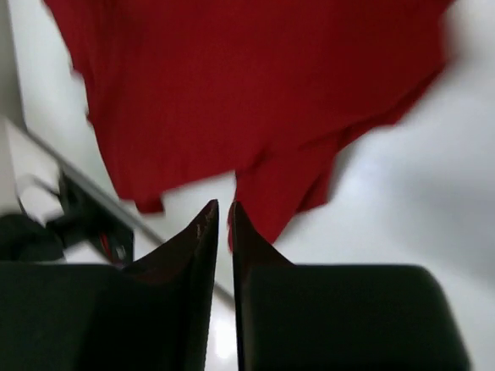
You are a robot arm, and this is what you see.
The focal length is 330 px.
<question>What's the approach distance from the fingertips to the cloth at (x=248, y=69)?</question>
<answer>Approximately 133 mm.</answer>
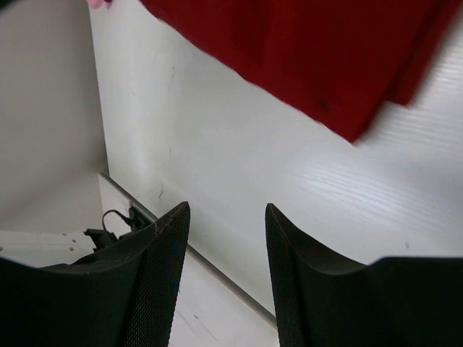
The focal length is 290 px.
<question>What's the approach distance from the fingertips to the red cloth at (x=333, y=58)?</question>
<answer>Approximately 145 mm.</answer>
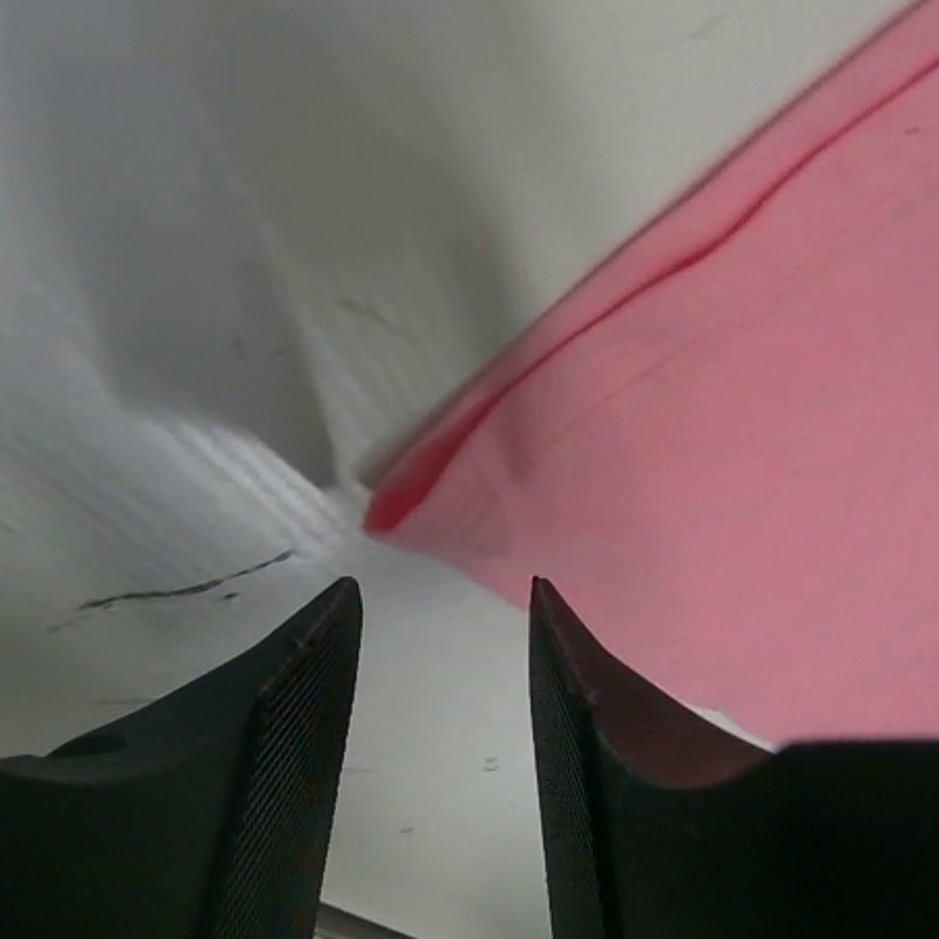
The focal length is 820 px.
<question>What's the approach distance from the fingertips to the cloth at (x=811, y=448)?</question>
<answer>Approximately 44 mm.</answer>
